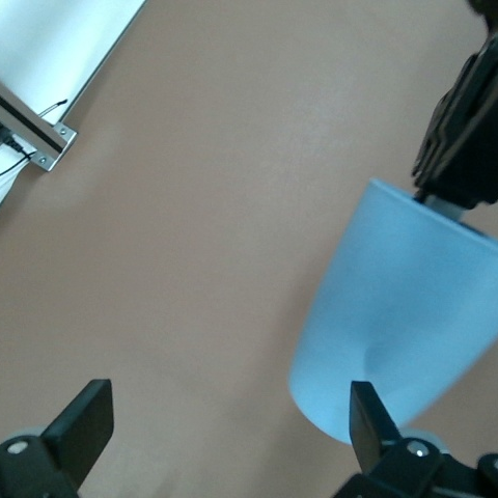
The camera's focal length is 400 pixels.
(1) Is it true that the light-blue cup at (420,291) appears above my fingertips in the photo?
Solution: Yes.
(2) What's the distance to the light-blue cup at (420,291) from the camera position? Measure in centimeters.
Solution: Its depth is about 17.3 centimetres.
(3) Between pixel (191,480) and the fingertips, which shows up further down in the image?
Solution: In the image, pixel (191,480) appears further down.
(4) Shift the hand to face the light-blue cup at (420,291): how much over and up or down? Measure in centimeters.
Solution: Needs 8.1 centimetres right and 4.5 centimetres up to point at the light-blue cup at (420,291).
